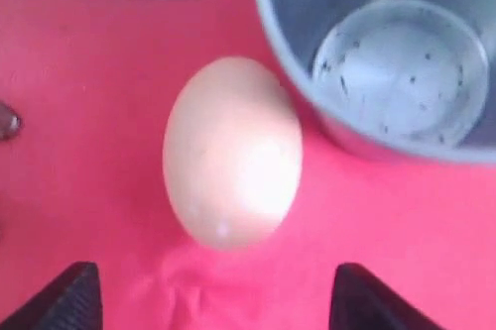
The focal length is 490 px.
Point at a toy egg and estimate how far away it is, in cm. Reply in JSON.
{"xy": [232, 151], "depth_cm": 13.3}
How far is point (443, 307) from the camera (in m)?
0.150
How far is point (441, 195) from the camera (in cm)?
15.5
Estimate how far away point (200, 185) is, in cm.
13.5
